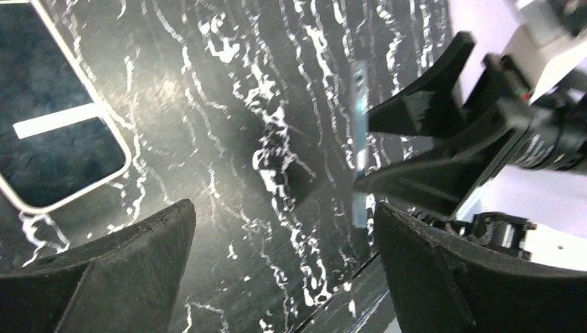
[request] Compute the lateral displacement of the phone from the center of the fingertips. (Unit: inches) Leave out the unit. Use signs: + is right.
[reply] -6.0
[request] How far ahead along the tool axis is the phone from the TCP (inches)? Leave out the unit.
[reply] 2.4
